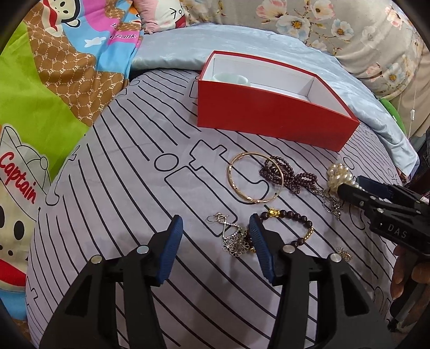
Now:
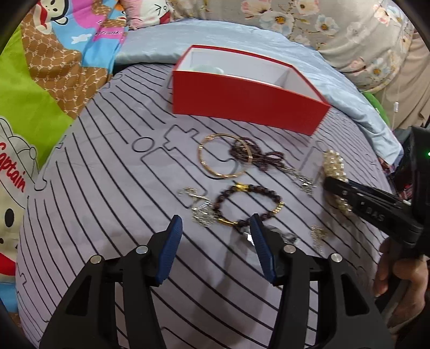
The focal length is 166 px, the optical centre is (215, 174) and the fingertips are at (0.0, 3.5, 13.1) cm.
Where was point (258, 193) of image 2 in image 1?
[290, 219]
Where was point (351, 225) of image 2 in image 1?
[373, 246]
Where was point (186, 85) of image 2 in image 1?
[212, 96]
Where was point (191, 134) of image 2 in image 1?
[219, 151]
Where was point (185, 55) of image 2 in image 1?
[208, 62]
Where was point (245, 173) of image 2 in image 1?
[277, 197]
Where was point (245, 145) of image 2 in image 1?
[276, 165]
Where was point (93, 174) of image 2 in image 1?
[110, 193]
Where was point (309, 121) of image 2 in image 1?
[337, 137]
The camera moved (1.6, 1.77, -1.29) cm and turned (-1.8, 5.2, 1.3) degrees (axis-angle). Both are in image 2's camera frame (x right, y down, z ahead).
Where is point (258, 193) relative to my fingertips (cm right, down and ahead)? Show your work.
Same point in image 1: (290, 219)
Lens distortion: too large to triangulate
Depth by eye ≈ 16.8 cm
Right of the camera ≈ 4.6 cm
Down from the camera ≈ 2.1 cm
From the fingertips = (right, down, depth) - fingertips = (4.6, 2.1, 16.8) - (0.0, 3.5, 13.1) = (4.6, -1.4, 3.7) cm
Between the fingers? no
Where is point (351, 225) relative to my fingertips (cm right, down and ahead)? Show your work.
Same point in image 1: (373, 246)
Lens distortion: too large to triangulate
Depth by eye ≈ 16.0 cm
Right of the camera ≈ 18.5 cm
Down from the camera ≈ 7.0 cm
From the fingertips = (right, down, depth) - fingertips = (18.5, 7.0, 16.0) - (0.0, 3.5, 13.1) = (18.5, 3.5, 2.9) cm
Between the fingers? no
